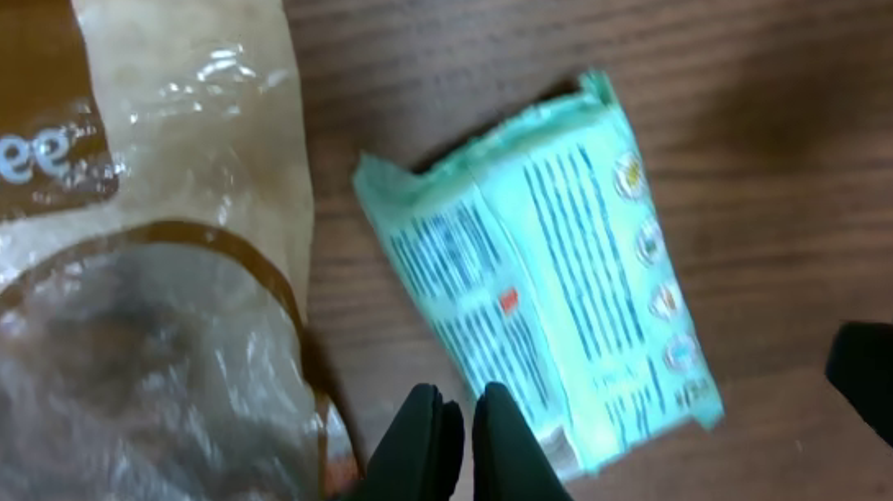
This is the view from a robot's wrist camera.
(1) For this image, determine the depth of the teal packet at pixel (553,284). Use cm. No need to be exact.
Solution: 14
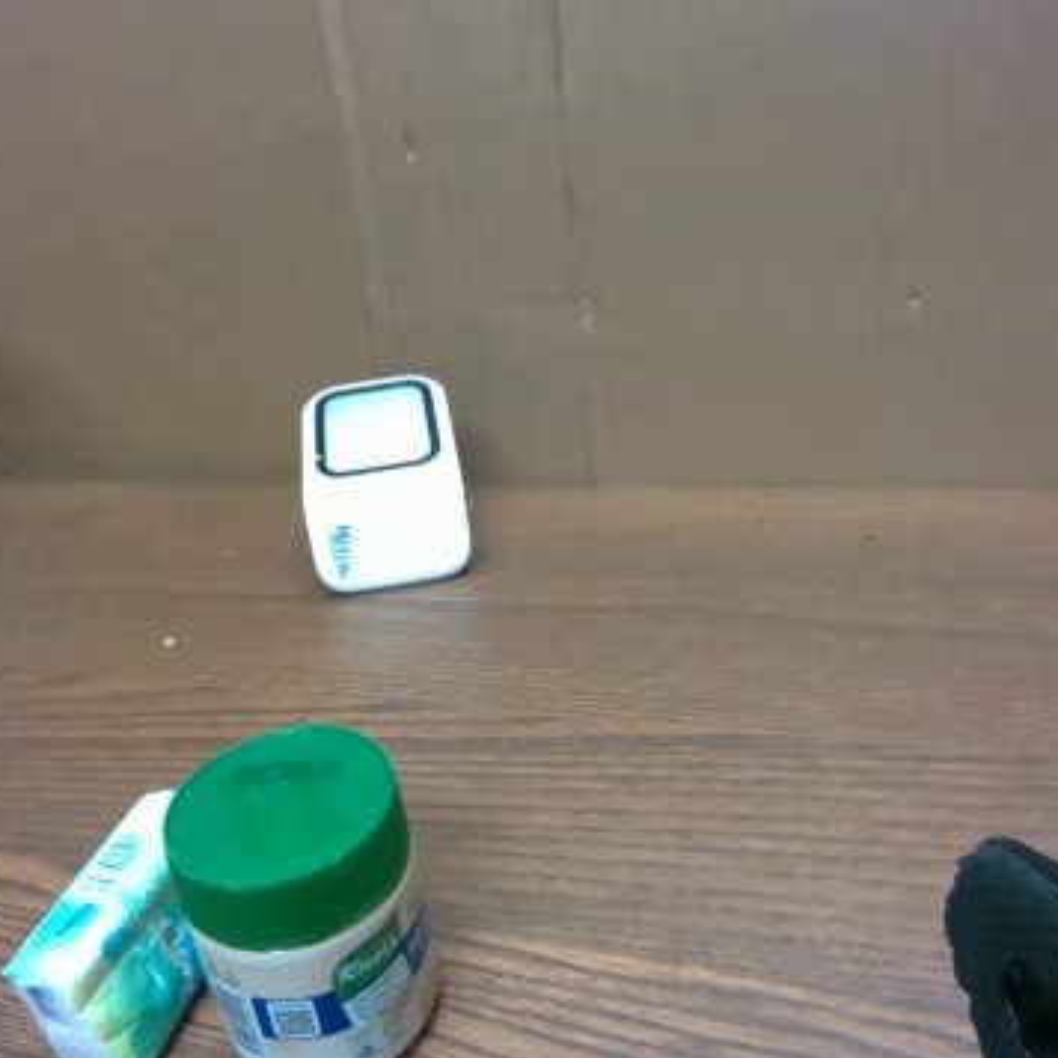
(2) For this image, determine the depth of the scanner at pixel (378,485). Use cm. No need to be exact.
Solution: 54
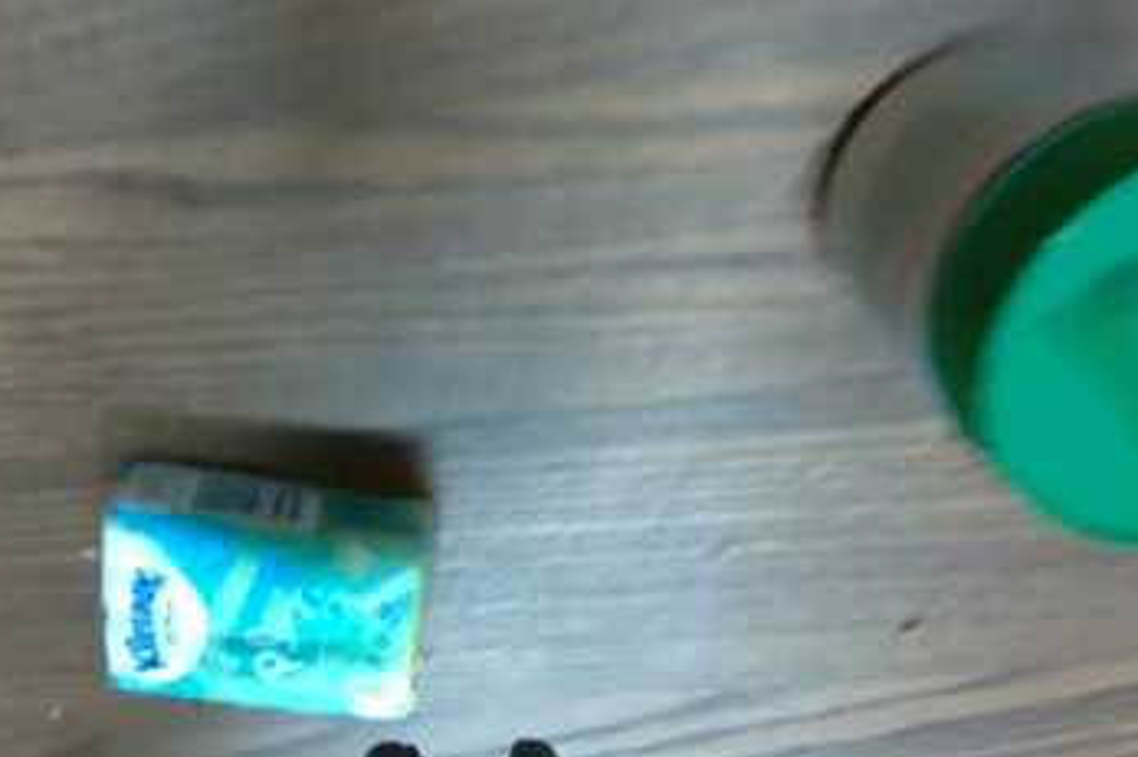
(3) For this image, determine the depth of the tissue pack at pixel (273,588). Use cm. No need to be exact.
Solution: 24
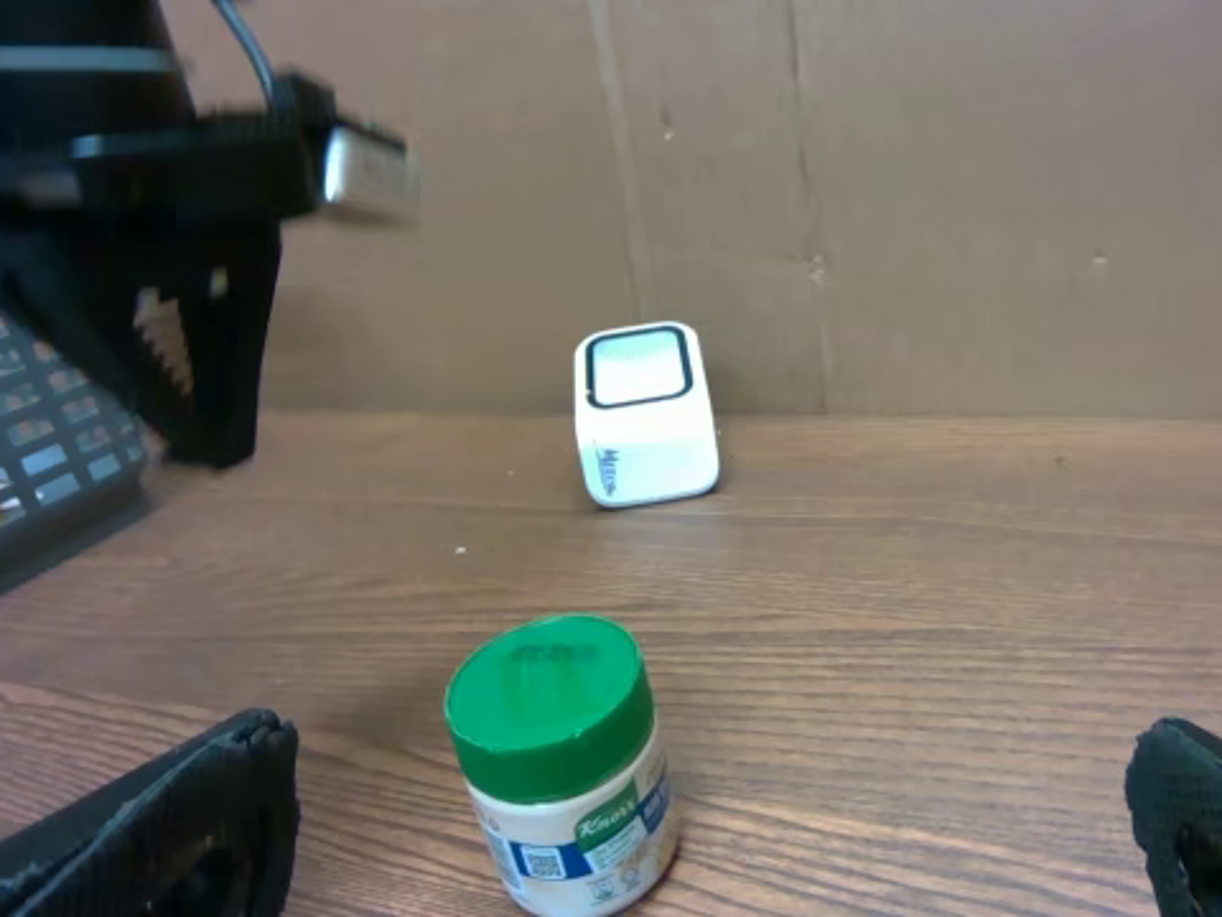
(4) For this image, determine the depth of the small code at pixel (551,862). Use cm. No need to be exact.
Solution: 26
